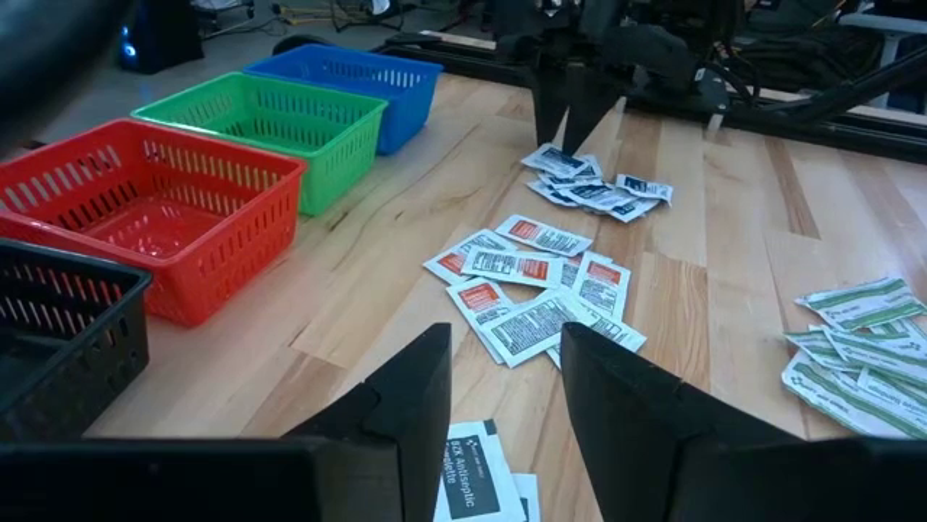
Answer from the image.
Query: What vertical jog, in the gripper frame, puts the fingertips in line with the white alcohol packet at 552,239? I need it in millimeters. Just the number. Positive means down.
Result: 42
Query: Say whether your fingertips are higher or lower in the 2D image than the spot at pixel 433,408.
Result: higher
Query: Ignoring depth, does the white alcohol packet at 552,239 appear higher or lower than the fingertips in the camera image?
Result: higher
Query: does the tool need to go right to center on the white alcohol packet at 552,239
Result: yes
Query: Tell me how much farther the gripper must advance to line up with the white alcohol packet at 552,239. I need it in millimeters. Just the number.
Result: 225
